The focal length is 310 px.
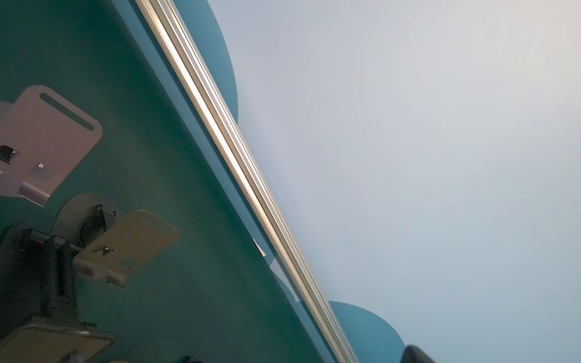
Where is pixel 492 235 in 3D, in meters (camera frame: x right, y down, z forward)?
(0.281, 0.072, 0.492)

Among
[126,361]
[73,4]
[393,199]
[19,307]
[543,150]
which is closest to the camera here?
[19,307]

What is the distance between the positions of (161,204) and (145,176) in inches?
1.62

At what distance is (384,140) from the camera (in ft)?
1.447

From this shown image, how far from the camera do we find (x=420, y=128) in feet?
1.386

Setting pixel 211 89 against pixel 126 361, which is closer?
pixel 126 361

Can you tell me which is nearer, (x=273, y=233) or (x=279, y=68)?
(x=279, y=68)

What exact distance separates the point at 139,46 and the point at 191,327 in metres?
0.373

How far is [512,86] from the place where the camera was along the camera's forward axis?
37.9 centimetres

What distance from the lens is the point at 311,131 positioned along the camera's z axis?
1.493 ft

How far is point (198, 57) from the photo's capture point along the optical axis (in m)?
0.382

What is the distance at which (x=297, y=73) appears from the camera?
0.411 meters

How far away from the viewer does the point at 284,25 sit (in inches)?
15.07

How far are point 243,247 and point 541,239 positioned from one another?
0.432m

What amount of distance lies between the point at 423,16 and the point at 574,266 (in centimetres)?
39.4

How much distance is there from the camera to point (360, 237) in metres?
0.546

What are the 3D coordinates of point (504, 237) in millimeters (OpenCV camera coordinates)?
(295, 75, 490)

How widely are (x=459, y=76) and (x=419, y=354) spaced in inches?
14.29

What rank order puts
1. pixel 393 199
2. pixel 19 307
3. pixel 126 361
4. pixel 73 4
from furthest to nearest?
pixel 393 199, pixel 73 4, pixel 126 361, pixel 19 307

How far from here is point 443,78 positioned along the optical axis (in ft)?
1.265

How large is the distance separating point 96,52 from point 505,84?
0.471 metres

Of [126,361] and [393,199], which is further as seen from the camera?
[393,199]

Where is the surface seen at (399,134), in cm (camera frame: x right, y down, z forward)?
(13.7, -5.6, 43.2)
